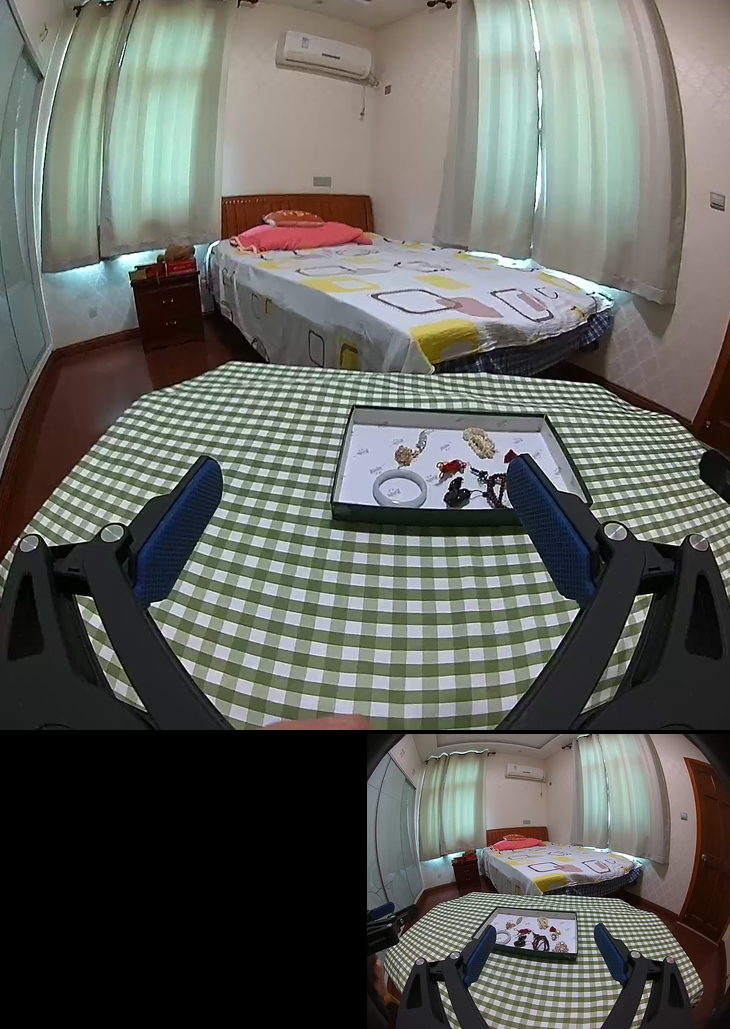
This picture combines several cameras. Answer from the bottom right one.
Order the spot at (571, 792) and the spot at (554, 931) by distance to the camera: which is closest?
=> spot at (554, 931)
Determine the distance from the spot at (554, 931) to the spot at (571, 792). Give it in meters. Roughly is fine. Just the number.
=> 2.6
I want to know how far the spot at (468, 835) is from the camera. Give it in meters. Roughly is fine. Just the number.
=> 2.1
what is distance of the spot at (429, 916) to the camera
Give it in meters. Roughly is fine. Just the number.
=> 0.5
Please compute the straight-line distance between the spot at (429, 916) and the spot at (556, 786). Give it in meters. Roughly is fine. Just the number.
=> 3.1
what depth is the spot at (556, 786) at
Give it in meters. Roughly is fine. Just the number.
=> 2.4
